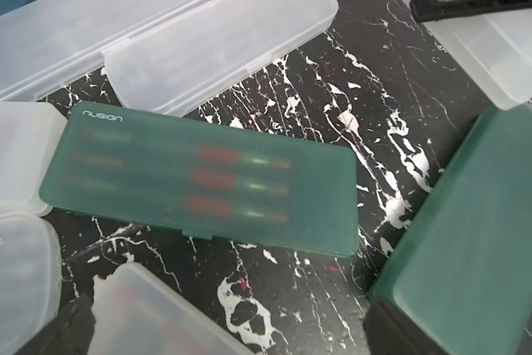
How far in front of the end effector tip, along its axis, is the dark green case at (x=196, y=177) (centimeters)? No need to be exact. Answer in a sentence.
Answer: Moving straight along its axis, the tool tip reaches the level of the dark green case at (x=196, y=177) after 10 cm.
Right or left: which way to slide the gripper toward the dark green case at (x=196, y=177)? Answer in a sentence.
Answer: To bring the tool in line with the dark green case at (x=196, y=177), nudge it left.
